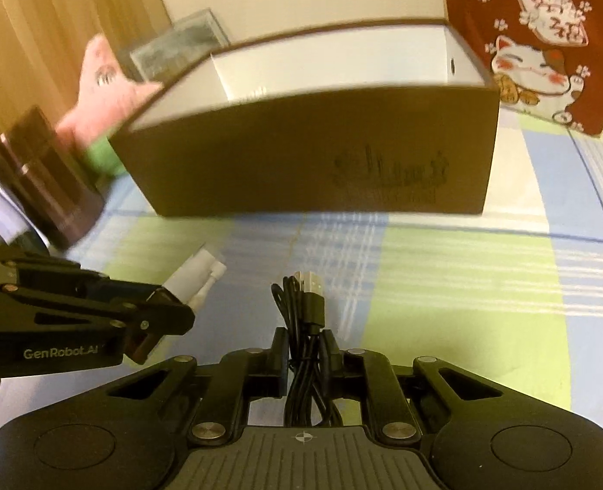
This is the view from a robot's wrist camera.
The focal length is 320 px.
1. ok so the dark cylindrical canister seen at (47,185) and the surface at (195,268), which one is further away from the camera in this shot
The dark cylindrical canister seen at (47,185), it's more distant.
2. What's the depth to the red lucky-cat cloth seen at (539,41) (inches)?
9.8 inches or so.
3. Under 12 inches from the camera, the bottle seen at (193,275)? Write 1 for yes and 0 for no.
1
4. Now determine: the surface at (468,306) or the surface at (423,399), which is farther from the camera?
The surface at (468,306), it's more distant.
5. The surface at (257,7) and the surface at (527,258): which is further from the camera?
Farther: the surface at (257,7)
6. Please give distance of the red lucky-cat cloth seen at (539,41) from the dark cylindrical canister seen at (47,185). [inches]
Around 24.9 inches.
